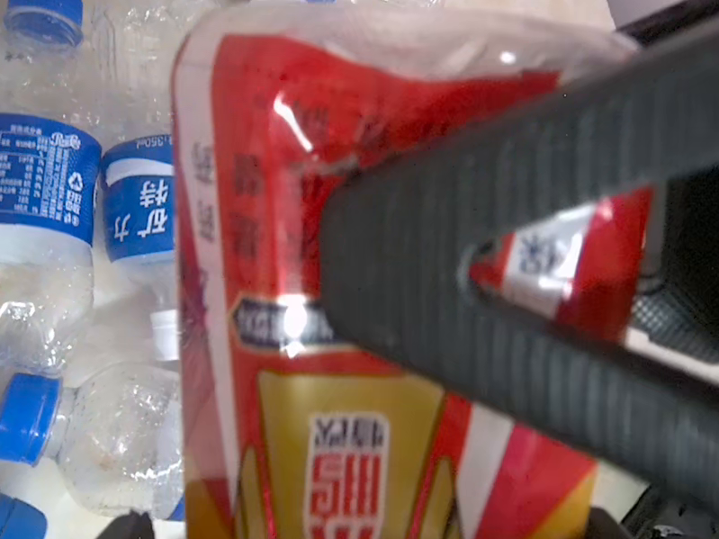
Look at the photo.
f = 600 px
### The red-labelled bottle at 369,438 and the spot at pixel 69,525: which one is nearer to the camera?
the red-labelled bottle at 369,438

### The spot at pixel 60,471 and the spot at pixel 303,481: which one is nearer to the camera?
the spot at pixel 303,481

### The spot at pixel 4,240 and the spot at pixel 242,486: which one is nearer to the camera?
the spot at pixel 242,486

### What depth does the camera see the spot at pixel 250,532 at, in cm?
7.4 cm

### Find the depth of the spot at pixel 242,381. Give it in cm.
6.9 cm

